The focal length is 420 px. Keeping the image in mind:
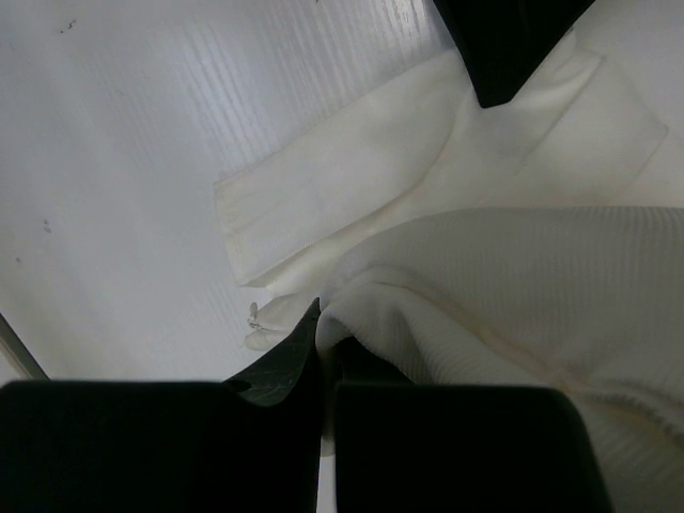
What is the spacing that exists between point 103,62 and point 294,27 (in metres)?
0.10

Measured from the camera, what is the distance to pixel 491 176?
0.20 meters

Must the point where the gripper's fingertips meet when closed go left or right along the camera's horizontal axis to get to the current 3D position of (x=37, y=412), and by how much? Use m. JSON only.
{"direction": "left", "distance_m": 0.019}

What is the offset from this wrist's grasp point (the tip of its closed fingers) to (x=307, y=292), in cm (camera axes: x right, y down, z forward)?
(-2.0, 0.3, 9.6)

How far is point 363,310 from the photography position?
4.60 inches

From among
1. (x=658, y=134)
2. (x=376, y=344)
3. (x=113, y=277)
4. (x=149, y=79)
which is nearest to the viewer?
(x=376, y=344)

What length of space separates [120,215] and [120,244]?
20 mm

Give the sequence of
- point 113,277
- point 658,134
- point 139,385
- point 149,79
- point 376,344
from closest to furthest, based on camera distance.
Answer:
point 139,385 < point 376,344 < point 658,134 < point 149,79 < point 113,277

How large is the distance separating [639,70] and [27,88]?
0.30m

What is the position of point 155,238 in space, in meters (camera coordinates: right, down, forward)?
(-0.117, -0.009, 0.249)

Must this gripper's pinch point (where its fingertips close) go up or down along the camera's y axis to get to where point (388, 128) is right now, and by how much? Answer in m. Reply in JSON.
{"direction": "up", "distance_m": 0.079}

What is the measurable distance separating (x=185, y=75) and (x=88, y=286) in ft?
0.52

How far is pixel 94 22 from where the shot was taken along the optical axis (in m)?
0.20

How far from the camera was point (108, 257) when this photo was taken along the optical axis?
0.855 feet

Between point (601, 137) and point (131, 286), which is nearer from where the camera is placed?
point (601, 137)

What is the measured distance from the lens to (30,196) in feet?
0.82

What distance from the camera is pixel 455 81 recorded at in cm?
18.6

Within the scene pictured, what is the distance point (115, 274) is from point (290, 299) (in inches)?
4.57

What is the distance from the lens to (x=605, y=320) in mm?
174

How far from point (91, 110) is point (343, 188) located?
14.2 cm

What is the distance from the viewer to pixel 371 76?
0.629 feet

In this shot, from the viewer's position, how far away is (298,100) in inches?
7.94

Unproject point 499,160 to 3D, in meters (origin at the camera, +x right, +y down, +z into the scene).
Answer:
(0.070, -0.044, 0.197)

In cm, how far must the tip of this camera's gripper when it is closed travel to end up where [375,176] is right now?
8.6

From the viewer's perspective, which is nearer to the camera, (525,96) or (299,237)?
(525,96)

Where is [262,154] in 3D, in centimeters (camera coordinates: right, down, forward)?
(-4.6, -5.1, 21.6)

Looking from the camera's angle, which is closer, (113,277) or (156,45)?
(156,45)
